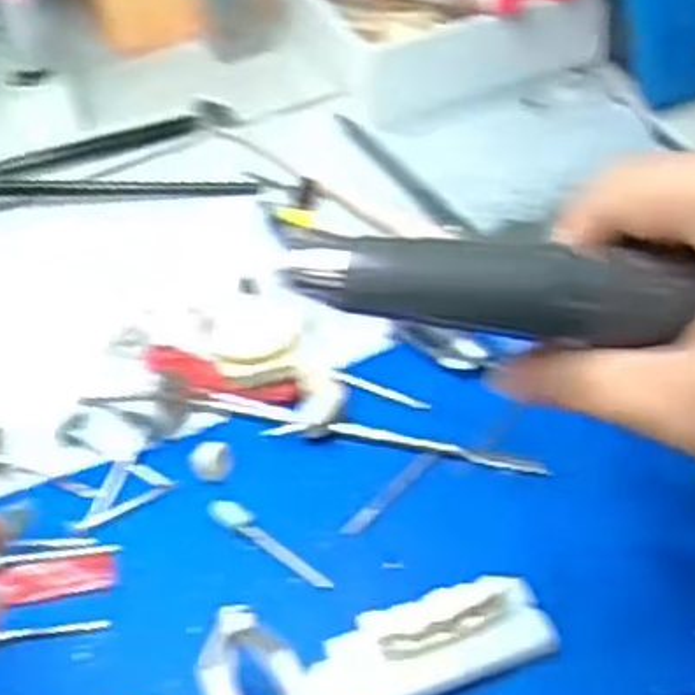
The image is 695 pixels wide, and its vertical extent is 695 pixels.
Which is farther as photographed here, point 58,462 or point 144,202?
point 144,202

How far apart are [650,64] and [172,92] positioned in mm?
228

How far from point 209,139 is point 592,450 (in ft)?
0.854

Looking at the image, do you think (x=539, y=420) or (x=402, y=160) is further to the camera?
(x=402, y=160)

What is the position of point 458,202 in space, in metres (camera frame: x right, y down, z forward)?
(0.048, -0.061, 0.506)

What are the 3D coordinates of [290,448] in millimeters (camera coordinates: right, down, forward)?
(-20, 35, 411)

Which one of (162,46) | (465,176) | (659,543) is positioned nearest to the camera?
(659,543)

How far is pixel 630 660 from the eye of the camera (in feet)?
1.125

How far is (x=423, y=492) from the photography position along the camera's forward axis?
0.394m

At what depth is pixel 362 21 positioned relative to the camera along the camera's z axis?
1.866 feet

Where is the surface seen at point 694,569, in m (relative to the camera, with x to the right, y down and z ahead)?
(0.109, 0.070, 0.361)

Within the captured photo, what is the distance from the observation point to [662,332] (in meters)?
0.291

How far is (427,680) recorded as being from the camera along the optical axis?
33.6cm

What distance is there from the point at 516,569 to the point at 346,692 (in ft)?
0.234

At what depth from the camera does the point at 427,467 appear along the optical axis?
0.401m

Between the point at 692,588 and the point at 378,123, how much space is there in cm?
28.5

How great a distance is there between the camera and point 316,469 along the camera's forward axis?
404 millimetres

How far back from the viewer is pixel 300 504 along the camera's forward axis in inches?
15.52

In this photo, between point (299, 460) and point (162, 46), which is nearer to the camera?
point (299, 460)

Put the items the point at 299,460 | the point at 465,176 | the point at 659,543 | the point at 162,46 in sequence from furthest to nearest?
1. the point at 162,46
2. the point at 465,176
3. the point at 299,460
4. the point at 659,543

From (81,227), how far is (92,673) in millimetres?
236

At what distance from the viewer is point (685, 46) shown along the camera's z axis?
21.04 inches

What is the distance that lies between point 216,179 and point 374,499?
0.694 ft
